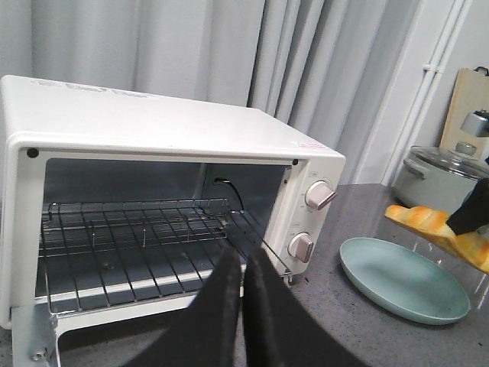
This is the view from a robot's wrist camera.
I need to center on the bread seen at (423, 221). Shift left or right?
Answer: right
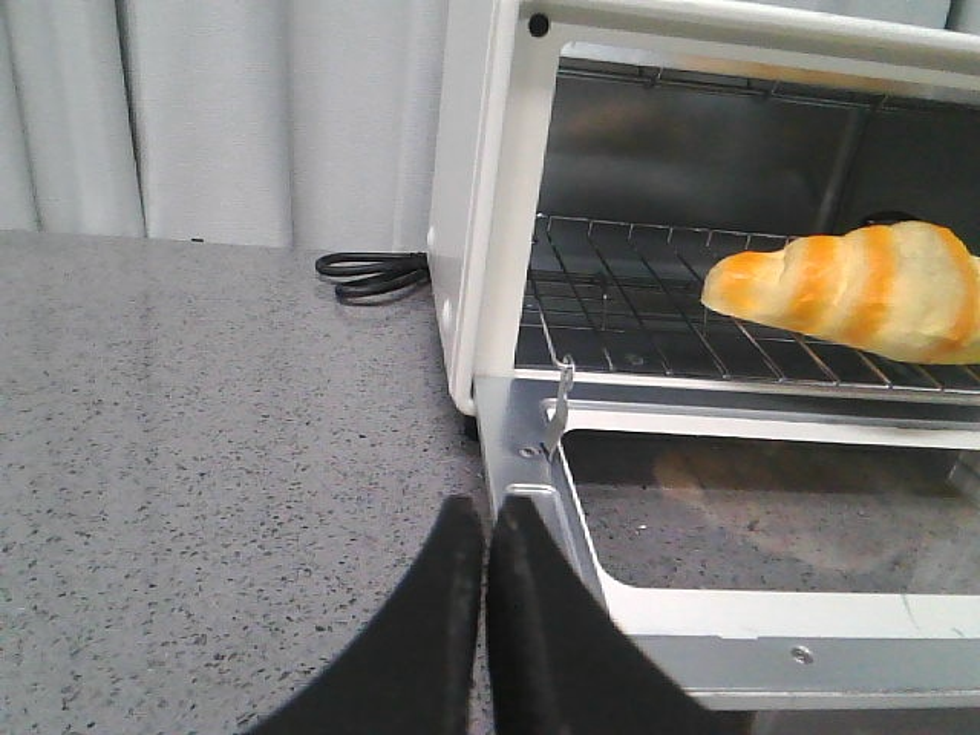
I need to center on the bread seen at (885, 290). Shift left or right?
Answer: right
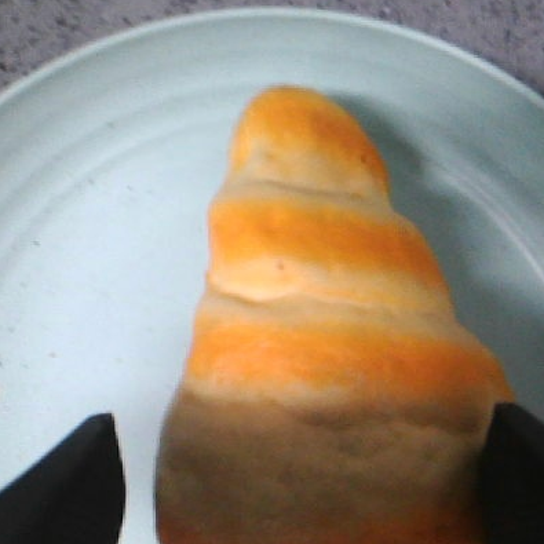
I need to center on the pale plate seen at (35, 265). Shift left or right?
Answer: left
